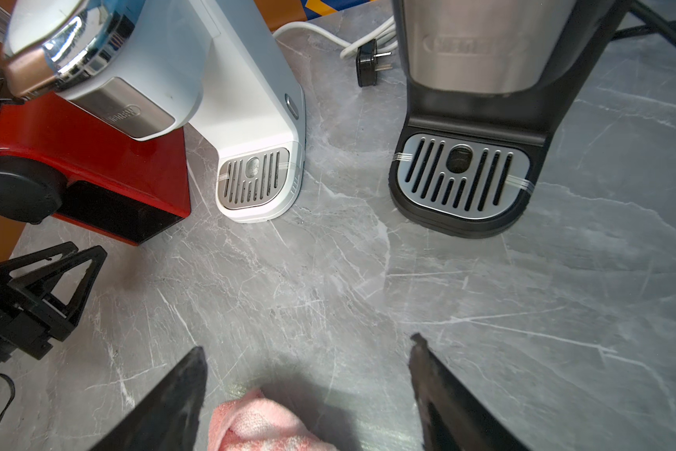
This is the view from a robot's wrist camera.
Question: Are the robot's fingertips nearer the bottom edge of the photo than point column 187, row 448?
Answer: No.

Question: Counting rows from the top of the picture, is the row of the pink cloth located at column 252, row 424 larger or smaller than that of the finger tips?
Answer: Larger.

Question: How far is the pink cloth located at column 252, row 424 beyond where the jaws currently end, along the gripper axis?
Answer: About 58mm.

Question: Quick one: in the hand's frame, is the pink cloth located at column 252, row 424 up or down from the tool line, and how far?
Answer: Down 156mm.

